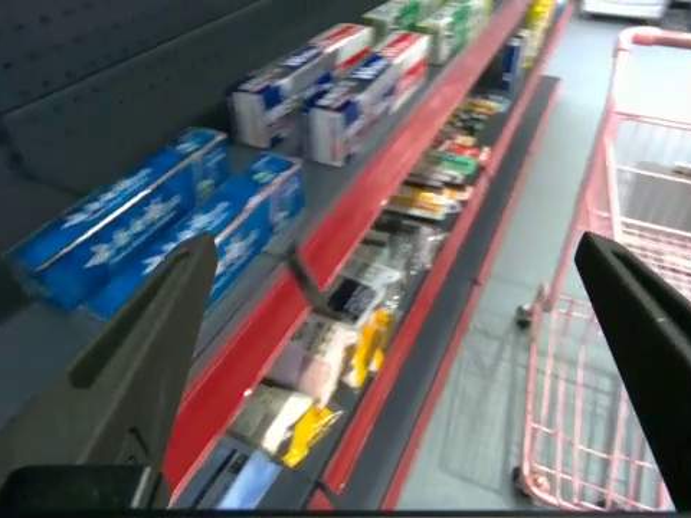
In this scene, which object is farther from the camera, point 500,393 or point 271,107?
point 500,393

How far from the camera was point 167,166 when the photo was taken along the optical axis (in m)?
0.378

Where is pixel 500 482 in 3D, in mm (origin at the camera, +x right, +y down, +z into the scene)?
(376, 541, 1120)

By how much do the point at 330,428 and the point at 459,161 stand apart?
759 mm

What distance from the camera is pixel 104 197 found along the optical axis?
352mm

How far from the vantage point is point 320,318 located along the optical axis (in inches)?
29.42

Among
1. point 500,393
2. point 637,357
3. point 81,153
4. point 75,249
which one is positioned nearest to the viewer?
point 637,357

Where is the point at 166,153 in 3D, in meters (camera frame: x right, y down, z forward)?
(-0.143, -0.085, 0.389)

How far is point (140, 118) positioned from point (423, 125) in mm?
332

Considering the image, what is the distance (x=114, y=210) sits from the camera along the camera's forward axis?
0.344 meters

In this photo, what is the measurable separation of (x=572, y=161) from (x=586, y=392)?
45.69 inches

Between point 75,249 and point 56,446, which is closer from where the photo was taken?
point 56,446

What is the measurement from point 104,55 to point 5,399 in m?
0.388

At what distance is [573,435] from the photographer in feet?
3.889

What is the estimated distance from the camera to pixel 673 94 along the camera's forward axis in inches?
100.30

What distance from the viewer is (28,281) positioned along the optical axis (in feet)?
1.081

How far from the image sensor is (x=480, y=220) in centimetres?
156.4

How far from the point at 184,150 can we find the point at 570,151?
2104 mm

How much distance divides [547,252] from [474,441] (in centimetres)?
78.3

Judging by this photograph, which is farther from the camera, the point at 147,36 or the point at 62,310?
the point at 147,36

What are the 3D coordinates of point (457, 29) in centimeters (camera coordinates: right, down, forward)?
(15.3, -31.2, 64.4)

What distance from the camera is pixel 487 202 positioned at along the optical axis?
63.60 inches

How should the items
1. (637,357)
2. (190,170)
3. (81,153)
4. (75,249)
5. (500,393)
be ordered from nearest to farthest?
1. (637,357)
2. (75,249)
3. (190,170)
4. (81,153)
5. (500,393)
